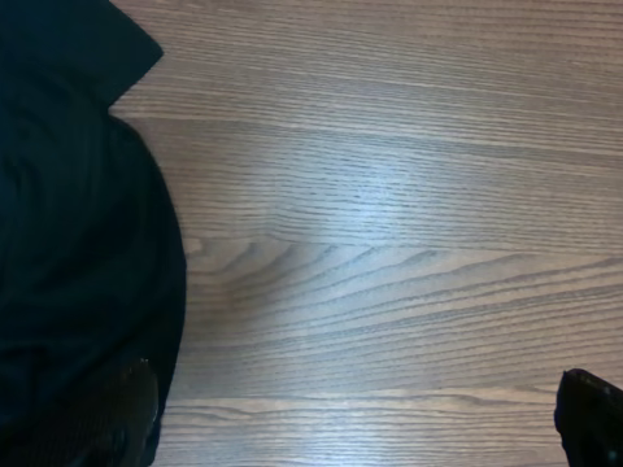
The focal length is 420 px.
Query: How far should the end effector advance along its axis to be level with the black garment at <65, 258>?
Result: 0.179 m
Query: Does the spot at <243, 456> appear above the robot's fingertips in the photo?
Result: No
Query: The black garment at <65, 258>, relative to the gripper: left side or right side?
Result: Left
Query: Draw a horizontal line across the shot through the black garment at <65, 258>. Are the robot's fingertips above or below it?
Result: Below
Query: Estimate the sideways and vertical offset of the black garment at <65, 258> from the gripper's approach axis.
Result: Left by 0.202 m, down by 0.069 m
